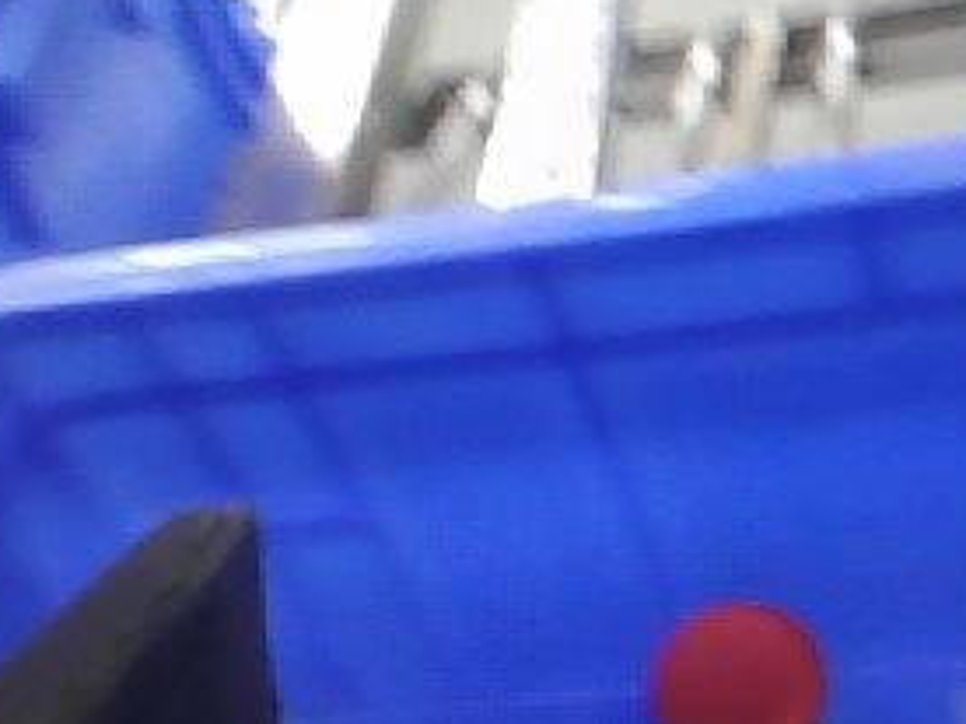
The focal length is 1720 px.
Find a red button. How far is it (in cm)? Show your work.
Location: (740, 683)
Endpoints: (652, 692), (827, 692)
Size in the image = 827 − 652 = 175 px
Physical size ≈ 3.7 cm
Distance = focal length × physical size / size in the image = 1720 × 3.7 / 175 = 36.4 cm
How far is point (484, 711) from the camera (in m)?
0.458
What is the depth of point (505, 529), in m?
0.415
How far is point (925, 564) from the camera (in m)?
0.415
